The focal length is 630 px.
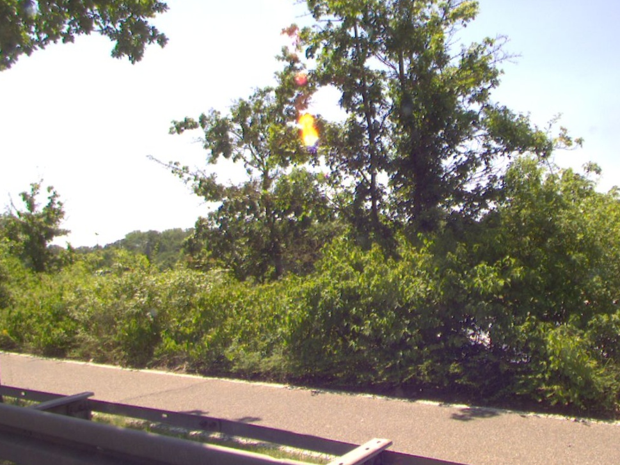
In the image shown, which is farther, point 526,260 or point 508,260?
point 526,260

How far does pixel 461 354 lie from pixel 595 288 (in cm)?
153

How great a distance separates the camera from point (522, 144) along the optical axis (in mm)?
8551

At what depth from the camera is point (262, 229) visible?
672 inches

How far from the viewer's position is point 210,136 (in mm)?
16733

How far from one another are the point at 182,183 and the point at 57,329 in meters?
7.10

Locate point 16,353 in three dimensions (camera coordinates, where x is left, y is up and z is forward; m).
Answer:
(4.74, -1.89, 10.38)

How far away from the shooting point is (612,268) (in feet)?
20.7

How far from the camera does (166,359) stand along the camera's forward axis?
348 inches

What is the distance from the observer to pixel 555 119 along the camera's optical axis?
23.5ft

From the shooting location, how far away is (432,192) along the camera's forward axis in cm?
870

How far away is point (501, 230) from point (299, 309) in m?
2.69

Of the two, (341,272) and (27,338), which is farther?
(27,338)

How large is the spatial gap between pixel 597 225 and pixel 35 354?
28.5ft

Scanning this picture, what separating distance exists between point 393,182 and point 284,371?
14.6ft

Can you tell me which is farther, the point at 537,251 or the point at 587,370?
the point at 537,251

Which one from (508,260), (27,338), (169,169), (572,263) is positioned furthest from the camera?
(169,169)

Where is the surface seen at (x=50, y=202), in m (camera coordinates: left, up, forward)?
(8.39, 0.91, 21.09)

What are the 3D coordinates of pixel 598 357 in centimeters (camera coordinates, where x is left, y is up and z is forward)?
(-267, -111, 561)

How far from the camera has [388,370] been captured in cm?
646

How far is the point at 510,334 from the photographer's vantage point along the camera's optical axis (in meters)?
5.83

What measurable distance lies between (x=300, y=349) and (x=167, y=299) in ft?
9.13

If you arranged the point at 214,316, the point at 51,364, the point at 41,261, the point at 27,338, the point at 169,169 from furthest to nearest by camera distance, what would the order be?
the point at 41,261, the point at 169,169, the point at 27,338, the point at 51,364, the point at 214,316
